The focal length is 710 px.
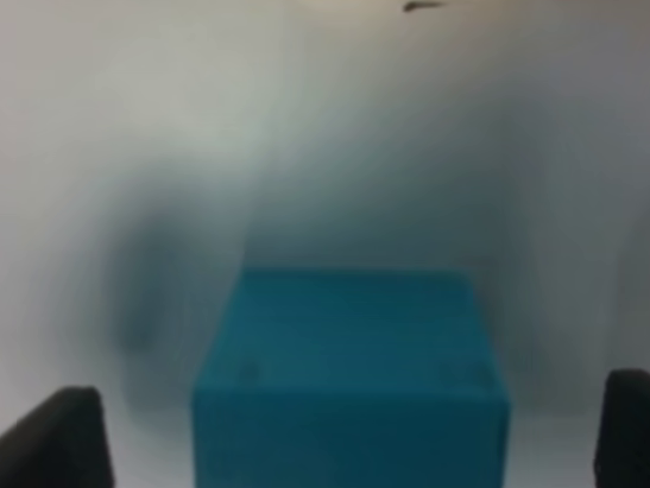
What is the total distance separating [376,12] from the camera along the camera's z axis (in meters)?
0.109

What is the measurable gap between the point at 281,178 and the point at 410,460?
5.0 centimetres

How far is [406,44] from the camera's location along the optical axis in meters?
0.110

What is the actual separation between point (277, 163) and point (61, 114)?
35mm

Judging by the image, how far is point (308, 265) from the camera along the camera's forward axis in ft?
0.397

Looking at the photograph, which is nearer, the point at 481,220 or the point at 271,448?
the point at 271,448

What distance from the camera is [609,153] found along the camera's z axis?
112 mm

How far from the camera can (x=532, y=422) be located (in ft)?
0.411

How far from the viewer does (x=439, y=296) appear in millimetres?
114

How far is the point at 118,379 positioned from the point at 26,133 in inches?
1.76

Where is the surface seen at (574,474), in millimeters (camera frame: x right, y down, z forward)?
(44, 40, 127)

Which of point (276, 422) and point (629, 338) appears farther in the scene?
point (629, 338)

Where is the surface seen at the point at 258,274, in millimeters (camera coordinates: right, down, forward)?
(-11, 5, 121)

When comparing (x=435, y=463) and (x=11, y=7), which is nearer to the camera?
(x=435, y=463)

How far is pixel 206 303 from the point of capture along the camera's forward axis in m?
0.123

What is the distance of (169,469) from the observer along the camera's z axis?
5.16 inches

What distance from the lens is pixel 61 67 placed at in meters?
0.113

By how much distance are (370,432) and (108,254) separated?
0.057m

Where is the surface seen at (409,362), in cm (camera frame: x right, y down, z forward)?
(1.1, 1.6, 9.4)

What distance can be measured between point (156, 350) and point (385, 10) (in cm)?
6.9

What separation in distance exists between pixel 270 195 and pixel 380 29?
0.103ft
